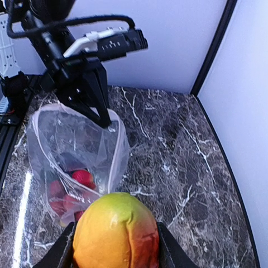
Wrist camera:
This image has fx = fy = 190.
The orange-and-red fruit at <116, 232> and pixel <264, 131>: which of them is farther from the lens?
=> pixel <264, 131>
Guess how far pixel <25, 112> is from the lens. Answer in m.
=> 0.590 metres
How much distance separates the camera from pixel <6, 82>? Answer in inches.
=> 18.6 inches
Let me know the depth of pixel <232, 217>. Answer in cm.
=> 49.1 centimetres
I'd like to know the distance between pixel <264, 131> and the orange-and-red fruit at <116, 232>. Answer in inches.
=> 23.8 inches
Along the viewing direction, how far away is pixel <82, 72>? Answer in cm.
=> 21.6 centimetres
